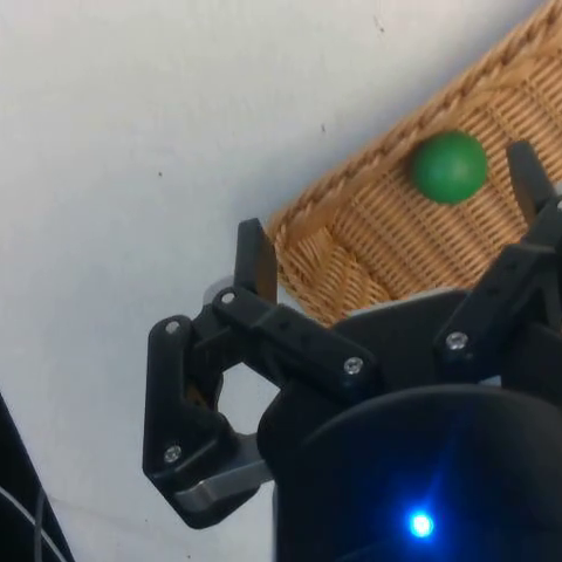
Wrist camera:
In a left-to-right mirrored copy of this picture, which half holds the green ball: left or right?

Left.

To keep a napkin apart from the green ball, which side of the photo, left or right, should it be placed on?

Left.

